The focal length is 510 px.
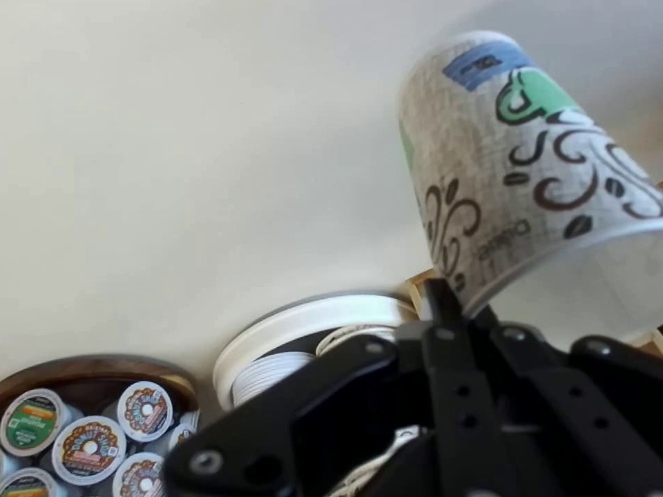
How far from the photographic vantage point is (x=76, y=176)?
28.9 centimetres

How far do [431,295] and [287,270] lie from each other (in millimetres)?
262

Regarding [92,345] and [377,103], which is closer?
[377,103]

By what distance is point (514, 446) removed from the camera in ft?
0.285

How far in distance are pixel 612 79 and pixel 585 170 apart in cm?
24.7

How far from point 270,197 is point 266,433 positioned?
0.258m

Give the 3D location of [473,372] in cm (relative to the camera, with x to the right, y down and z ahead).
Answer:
(2.8, 2.5, 9.9)

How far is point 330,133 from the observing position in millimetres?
308

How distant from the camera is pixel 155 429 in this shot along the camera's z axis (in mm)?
434

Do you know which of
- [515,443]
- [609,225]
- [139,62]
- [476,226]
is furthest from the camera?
[139,62]

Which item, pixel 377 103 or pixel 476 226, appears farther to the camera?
pixel 377 103

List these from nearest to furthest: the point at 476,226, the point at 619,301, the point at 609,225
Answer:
the point at 609,225
the point at 476,226
the point at 619,301

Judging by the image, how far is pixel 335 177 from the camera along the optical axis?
338 millimetres

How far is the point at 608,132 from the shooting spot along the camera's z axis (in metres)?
0.371

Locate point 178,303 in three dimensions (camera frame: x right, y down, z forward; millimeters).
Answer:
(-120, 43, 405)

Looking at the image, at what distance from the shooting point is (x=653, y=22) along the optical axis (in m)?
0.301

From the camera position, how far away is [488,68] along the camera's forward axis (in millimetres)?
173

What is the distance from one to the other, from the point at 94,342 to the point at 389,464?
39.3 centimetres

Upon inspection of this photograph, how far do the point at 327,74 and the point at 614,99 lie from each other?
0.688ft

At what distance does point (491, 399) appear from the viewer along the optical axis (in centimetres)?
9.1

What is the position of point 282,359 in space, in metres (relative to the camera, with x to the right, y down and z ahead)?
(-0.043, 0.098, 0.449)

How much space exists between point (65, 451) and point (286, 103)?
307mm
